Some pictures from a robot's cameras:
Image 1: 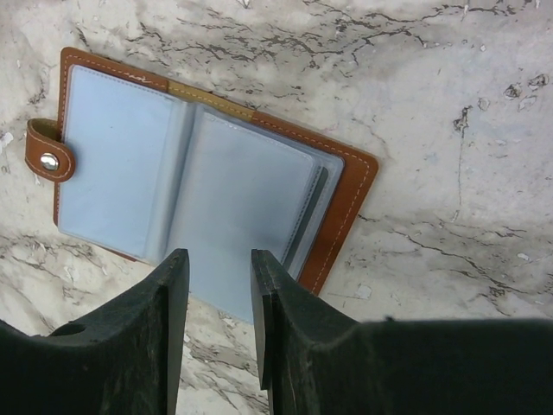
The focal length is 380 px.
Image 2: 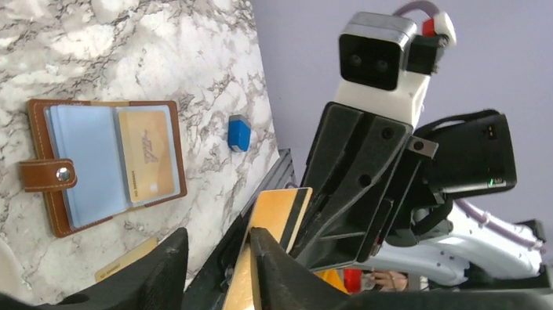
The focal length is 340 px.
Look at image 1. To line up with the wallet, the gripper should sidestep left.
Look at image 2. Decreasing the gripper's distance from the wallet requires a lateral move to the left.
